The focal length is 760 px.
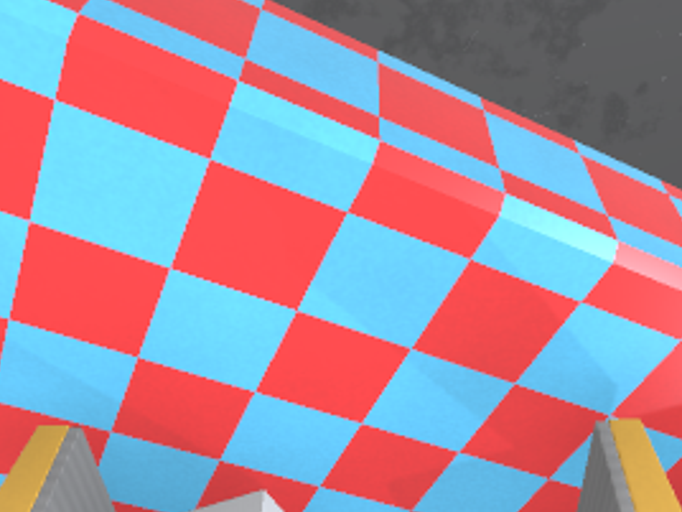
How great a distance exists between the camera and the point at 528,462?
0.367ft

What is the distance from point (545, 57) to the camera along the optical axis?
79.0 cm

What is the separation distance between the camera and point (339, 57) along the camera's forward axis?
0.316ft

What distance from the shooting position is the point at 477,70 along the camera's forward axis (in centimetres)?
80.2

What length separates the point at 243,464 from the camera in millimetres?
113

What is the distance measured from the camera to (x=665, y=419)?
0.346ft

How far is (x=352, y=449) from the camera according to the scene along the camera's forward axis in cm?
11.1

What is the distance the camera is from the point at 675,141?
840 millimetres

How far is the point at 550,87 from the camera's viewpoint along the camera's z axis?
2.657 ft
